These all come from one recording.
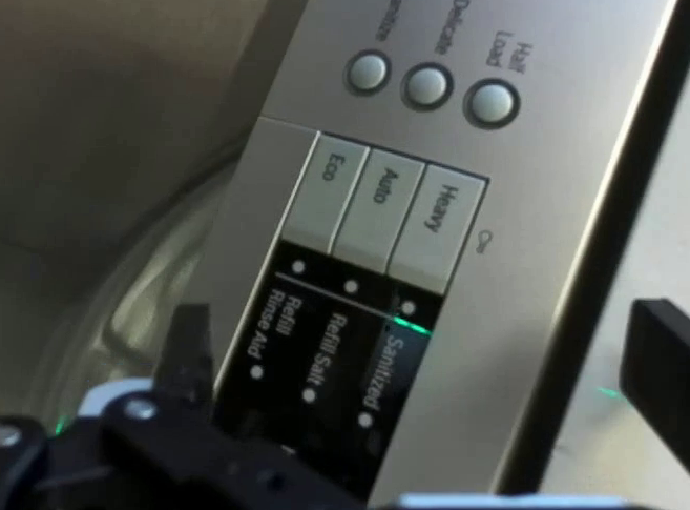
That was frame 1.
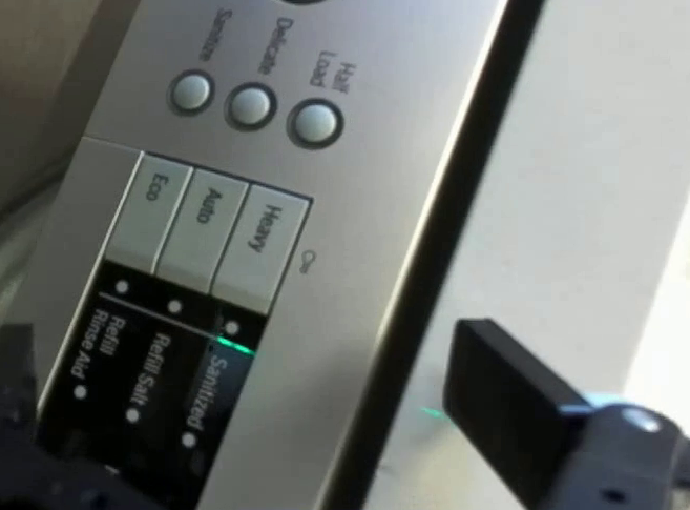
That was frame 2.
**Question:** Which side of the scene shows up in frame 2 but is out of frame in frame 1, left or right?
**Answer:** Right

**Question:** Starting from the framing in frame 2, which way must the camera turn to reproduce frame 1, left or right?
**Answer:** Left

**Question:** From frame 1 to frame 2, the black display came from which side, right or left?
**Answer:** Right

